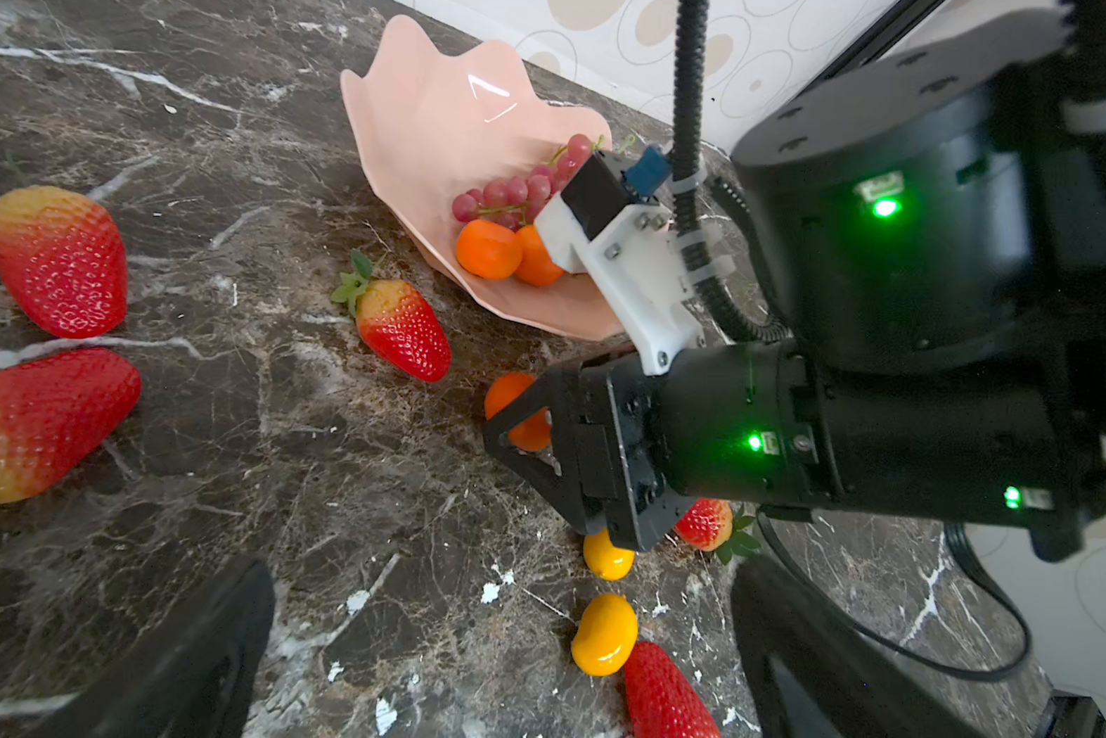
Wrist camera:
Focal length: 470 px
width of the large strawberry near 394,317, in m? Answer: 0.04 m, roughly.
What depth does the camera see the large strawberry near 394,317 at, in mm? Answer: Estimated at 242 mm.
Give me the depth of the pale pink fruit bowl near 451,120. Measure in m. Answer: Roughly 0.36 m.
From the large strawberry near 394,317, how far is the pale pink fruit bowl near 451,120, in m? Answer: The distance is about 0.18 m.
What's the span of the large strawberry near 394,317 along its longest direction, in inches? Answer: Roughly 3 in.
